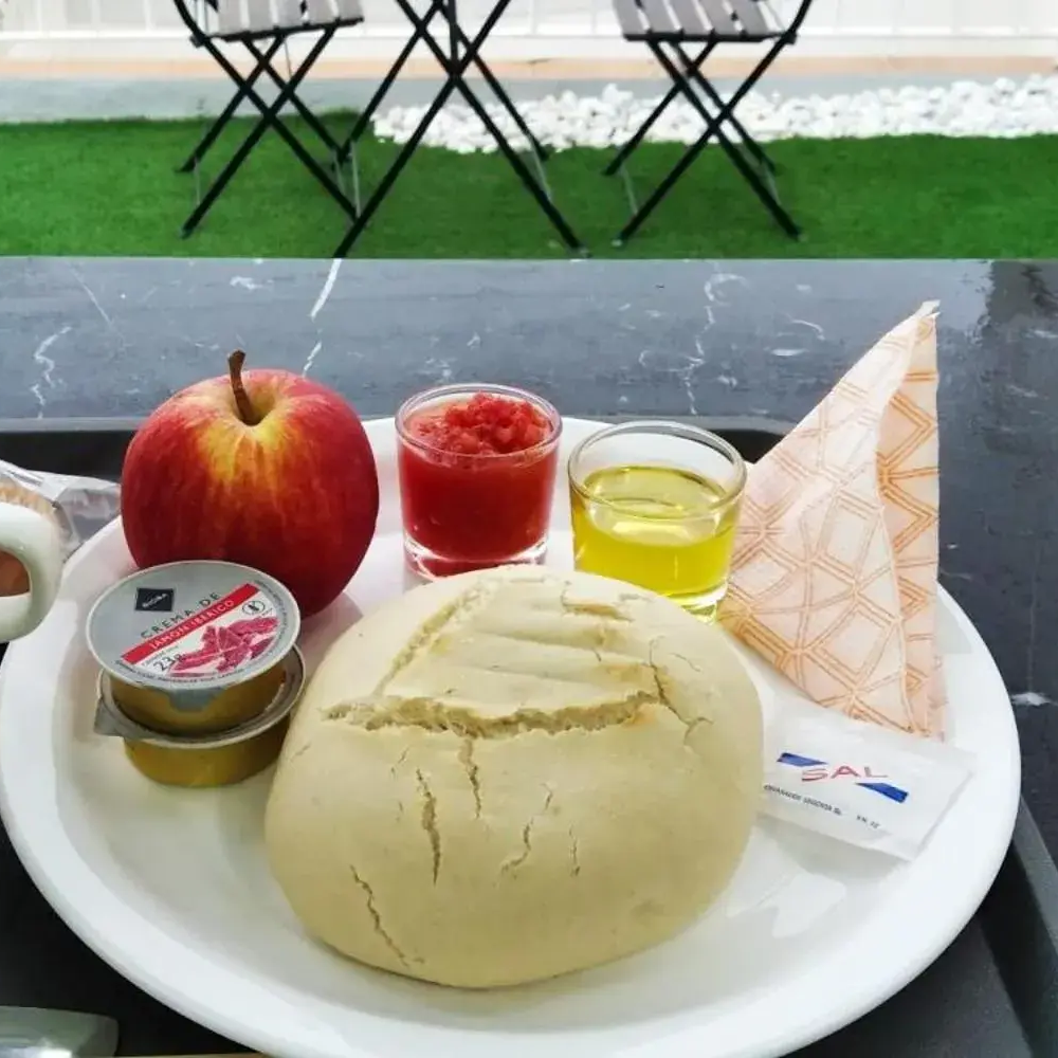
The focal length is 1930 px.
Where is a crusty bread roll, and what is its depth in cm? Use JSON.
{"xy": [515, 779], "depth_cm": 38.7}
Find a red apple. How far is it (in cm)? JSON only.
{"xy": [253, 480], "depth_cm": 48.0}
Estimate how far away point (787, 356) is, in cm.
62.9
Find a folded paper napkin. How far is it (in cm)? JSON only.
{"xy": [852, 540], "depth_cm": 47.3}
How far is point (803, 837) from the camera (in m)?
0.43
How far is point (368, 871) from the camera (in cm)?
38.4
